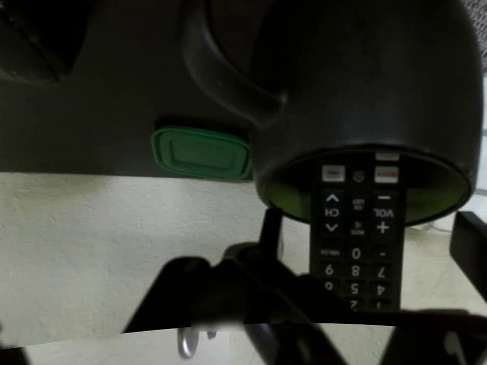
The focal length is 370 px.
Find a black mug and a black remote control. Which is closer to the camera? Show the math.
Black mug: pixel (361, 85), depth ≈ 10.7 cm
Black remote control: pixel (359, 186), depth ≈ 15.0 cm
Comparison: 10.7 < 15.0
Answer: black mug
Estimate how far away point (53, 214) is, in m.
0.40
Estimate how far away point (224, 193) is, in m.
0.41
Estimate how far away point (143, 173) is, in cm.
40.7
